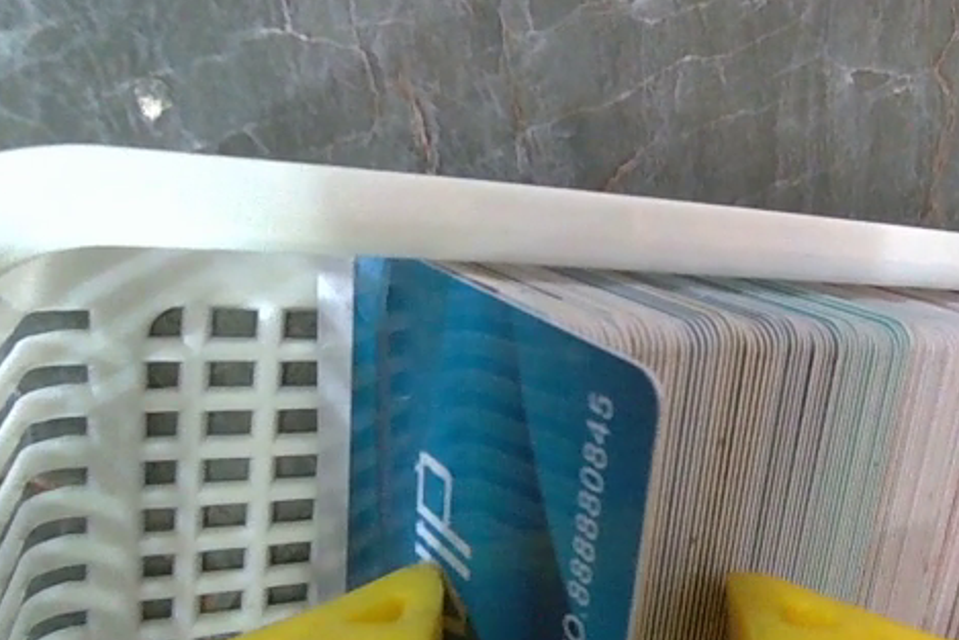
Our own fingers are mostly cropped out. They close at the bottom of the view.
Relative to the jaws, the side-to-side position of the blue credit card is 1.0 cm to the left.
